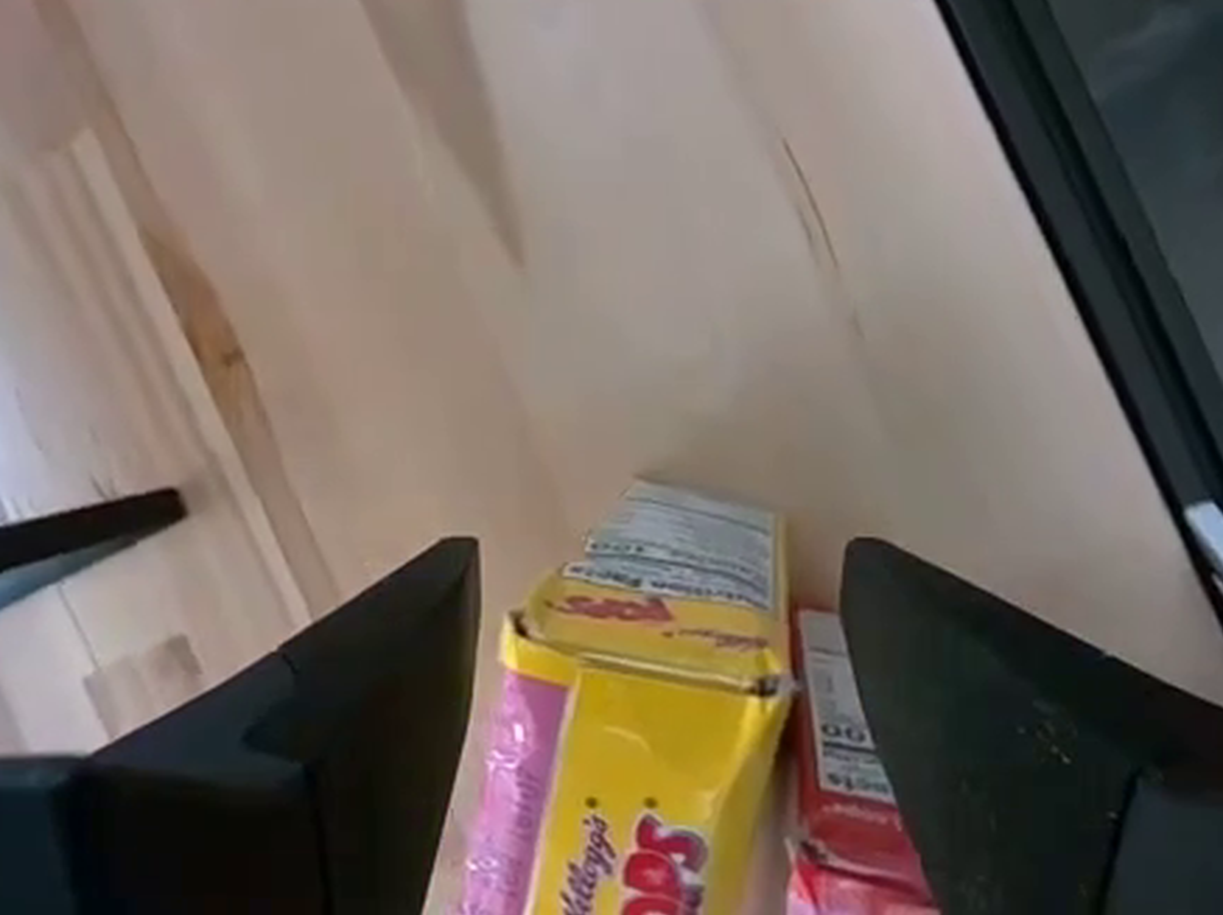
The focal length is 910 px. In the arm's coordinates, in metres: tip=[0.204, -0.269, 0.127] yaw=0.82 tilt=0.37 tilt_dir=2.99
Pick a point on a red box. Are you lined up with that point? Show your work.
Red box: at (832, 782)
Going straight down, the gripper lands at: (742, 469)
Gap right in the image: about 0.021 m
Gap up in the image: about -0.045 m
Image right, in the arm's axes = (cos(yaw), sin(yaw)) = (cos(0.82), sin(0.82)) = (0.682, 0.731)
Image up, in the arm's axes = (-sin(yaw), cos(yaw)) = (-0.731, 0.682)
Move = gap right * image right + gap up * image up = 0.021 * (0.682, 0.731) + (-0.045) * (-0.731, 0.682) = (0.047, -0.015) m
New position = tip + move = (0.204, -0.269) + (0.047, -0.015) = (0.251, -0.284) m
Distance to move = sqrt(0.047^2 + (-0.015)^2) = 0.049 m
Lined up (within 0.02 m)? 0.049 >= 0.02, so no
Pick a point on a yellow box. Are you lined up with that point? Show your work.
Yellow box: at (656, 726)
Going straight down, the gripper lands at: (742, 469)
Gap right in the image: about -0.006 m
Gap up in the image: about -0.029 m
Image right, in the arm's axes = (cos(yaw), sin(yaw)) = (cos(0.82), sin(0.82)) = (0.682, 0.731)
Image up, in the arm's axes = (-sin(yaw), cos(yaw)) = (-0.731, 0.682)
Move = gap right * image right + gap up * image up = -0.006 * (0.682, 0.731) + (-0.029) * (-0.731, 0.682) = (0.017, -0.024) m
New position = tip + move = (0.204, -0.269) + (0.017, -0.024) = (0.221, -0.293) m
Distance to move = sqrt(0.017^2 + (-0.024)^2) = 0.029 m
Lined up (within 0.02 m)? 0.029 >= 0.02, so no
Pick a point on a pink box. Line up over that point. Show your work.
Pink box: at (482, 815)
Going straight down, the gripper lands at: (742, 469)
Gap right in the image: about -0.036 m
Gap up in the image: about -0.049 m
Image right, in the arm's axes = (cos(yaw), sin(yaw)) = (cos(0.82), sin(0.82)) = (0.682, 0.731)
Image up, in the arm's axes = (-sin(yaw), cos(yaw)) = (-0.731, 0.682)
Move = gap right * image right + gap up * image up = -0.036 * (0.682, 0.731) + (-0.049) * (-0.731, 0.682) = (0.011, -0.060) m
New position = tip + move = (0.204, -0.269) + (0.011, -0.060) = (0.215, -0.329) m
Distance to move = sqrt(0.011^2 + (-0.060)^2) = 0.061 m
Lined up already (within 0.02 m)? 0.061 >= 0.02, so no
